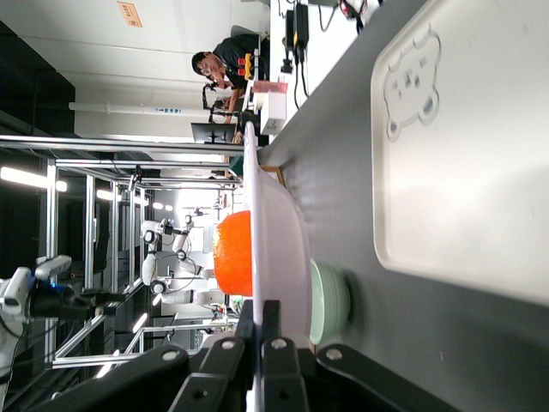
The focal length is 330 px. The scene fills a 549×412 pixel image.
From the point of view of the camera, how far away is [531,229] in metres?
0.224

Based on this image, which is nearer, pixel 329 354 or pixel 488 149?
pixel 329 354

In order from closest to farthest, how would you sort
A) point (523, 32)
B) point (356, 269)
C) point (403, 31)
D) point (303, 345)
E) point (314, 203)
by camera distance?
point (303, 345)
point (523, 32)
point (403, 31)
point (356, 269)
point (314, 203)

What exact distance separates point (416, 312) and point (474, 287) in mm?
95

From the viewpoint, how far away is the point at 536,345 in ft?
0.728

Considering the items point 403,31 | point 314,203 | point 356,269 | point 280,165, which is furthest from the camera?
point 280,165

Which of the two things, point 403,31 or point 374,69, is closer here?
point 403,31

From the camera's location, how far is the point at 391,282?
407mm

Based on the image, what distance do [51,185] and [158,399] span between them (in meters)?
2.215

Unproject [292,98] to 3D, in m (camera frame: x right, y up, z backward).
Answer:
(0.047, 0.338, -1.028)

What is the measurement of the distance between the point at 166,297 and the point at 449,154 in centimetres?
259.6

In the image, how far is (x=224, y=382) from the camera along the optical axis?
9.2cm

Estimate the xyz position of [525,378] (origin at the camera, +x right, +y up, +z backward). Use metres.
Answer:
(0.173, -0.119, -0.230)

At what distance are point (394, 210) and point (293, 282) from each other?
0.894 feet

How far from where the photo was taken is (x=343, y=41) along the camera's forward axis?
2.010ft

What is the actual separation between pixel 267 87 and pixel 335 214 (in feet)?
2.230

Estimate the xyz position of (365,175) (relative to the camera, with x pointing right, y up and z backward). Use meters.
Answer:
(0.130, 0.046, -0.485)

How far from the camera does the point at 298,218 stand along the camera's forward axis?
185 mm

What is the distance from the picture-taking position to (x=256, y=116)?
1.303m

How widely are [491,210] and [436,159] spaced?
8.6 centimetres

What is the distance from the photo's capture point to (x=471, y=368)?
27.7cm

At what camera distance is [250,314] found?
14.4 centimetres

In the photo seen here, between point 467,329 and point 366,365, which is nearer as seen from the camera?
point 366,365
